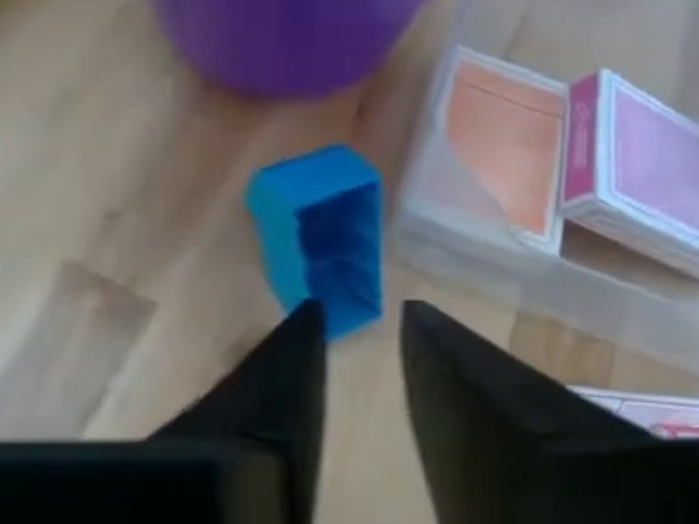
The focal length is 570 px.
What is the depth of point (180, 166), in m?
0.239
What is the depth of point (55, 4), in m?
0.260
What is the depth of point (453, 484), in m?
0.076
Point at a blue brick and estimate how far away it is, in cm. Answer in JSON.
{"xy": [315, 196], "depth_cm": 17.1}
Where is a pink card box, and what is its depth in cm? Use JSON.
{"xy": [654, 176], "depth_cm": 23.4}
